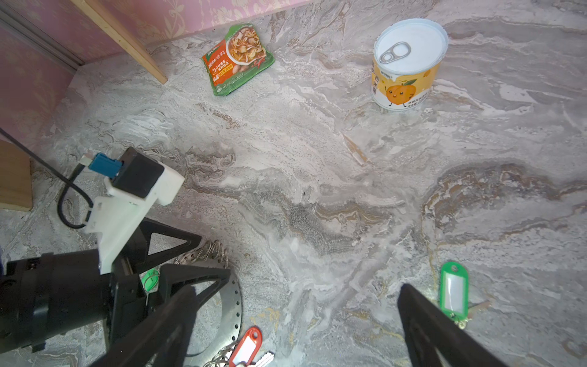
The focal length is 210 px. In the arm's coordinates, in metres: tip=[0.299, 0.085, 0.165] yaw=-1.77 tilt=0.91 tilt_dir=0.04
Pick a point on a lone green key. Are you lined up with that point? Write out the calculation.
Lone green key: at (453, 291)
Going straight down, the gripper lands at: (332, 283)
Gap right in the image ≈ 0.115 m
Gap up in the image ≈ -0.005 m
Image right, in the arm's axes = (cos(yaw), sin(yaw)) = (cos(-1.77), sin(-1.77)) = (-0.198, -0.980)
Image up, in the arm's axes = (-sin(yaw), cos(yaw)) = (0.980, -0.198)
Move = gap right × image right + gap up × image up = 0.115 × (-0.198, -0.980) + (-0.005) × (0.980, -0.198) = (-0.028, -0.112) m
Goal = tip + move = (0.299, 0.085) + (-0.028, -0.112) = (0.271, -0.027) m
Length of the move = √((-0.028)² + (-0.112)²) = 0.115 m
Lined up (within 0.02 m)? 0.115 ≥ 0.02, so no
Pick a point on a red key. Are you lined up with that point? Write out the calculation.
Red key: at (248, 345)
Going straight down, the gripper lands at: (332, 283)
Gap right in the image ≈ -0.100 m
Gap up in the image ≈ -0.061 m
Image right, in the arm's axes = (cos(yaw), sin(yaw)) = (cos(-1.77), sin(-1.77)) = (-0.198, -0.980)
Image up, in the arm's axes = (-sin(yaw), cos(yaw)) = (0.980, -0.198)
Move = gap right × image right + gap up × image up = -0.100 × (-0.198, -0.980) + (-0.061) × (0.980, -0.198) = (-0.040, 0.110) m
Goal = tip + move = (0.299, 0.085) + (-0.040, 0.110) = (0.259, 0.195) m
Length of the move = √((-0.040)² + 0.110²) = 0.117 m
Lined up (within 0.02 m)? 0.117 ≥ 0.02, so no
